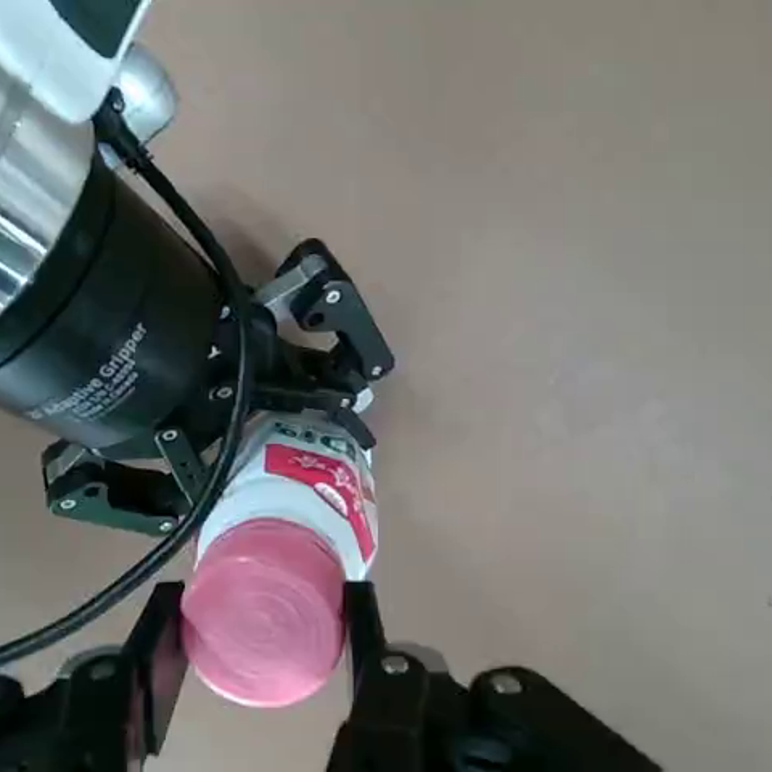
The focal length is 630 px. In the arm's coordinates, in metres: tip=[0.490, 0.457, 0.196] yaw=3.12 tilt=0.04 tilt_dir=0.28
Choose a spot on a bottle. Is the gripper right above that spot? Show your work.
Bottle: at (291, 531)
Spot straight below the gripper: (268, 606)
Gap right in the image ≈ 0.006 m
Gap up in the image ≈ 0.019 m
Image right, in the arm's axes = (cos(yaw), sin(yaw)) = (cos(3.12), sin(3.12)) = (-1.000, 0.022)
Image up, in the arm's axes = (-sin(yaw), cos(yaw)) = (-0.022, -1.000)
Move = gap right · image right + gap up · image up = 0.006 · (-1.000, 0.022) + 0.019 · (-0.022, -1.000) = (-0.006, -0.019) m
Target = tip + move = (0.490, 0.457) + (-0.006, -0.019) = (0.484, 0.438) m
Length of the move = √((-0.006)² + (-0.019)²) = 0.01992 m
Lined up (within 0.02 m)? 0.01992 < 0.02, so yes
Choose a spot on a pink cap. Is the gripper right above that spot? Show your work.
Pink cap: at (262, 602)
Spot straight below the gripper: (268, 606)
Gap right in the image ≈ 0.000 m
Gap up in the image ≈ 0.008 m
Image right, in the arm's axes = (cos(yaw), sin(yaw)) = (cos(3.12), sin(3.12)) = (-1.000, 0.022)
Image up, in the arm's axes = (-sin(yaw), cos(yaw)) = (-0.022, -1.000)
Move = gap right · image right + gap up · image up = 0.000 · (-1.000, 0.022) + 0.008 · (-0.022, -1.000) = (0.000, -0.008) m
Target = tip + move = (0.490, 0.457) + (0.000, -0.008) = (0.490, 0.449) m
Length of the move = √(0.000² + (-0.008)²) = 0.008 m
Lined up (within 0.02 m)? 0.008 < 0.02, so yes
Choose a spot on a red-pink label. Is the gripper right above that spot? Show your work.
Red-pink label: at (327, 475)
Spot straight below the gripper: (268, 606)
Gap right in the image ≈ 0.015 m
Gap up in the image ≈ 0.022 m
Image right, in the arm's axes = (cos(yaw), sin(yaw)) = (cos(3.12), sin(3.12)) = (-1.000, 0.022)
Image up, in the arm's axes = (-sin(yaw), cos(yaw)) = (-0.022, -1.000)
Move = gap right · image right + gap up · image up = 0.015 · (-1.000, 0.022) + 0.022 · (-0.022, -1.000) = (-0.015, -0.022) m
Target = tip + move = (0.490, 0.457) + (-0.015, -0.022) = (0.475, 0.435) m
Length of the move = √((-0.015)² + (-0.022)²) = 0.027 m
Lined up (within 0.02 m)? 0.027 ≥ 0.02, so no
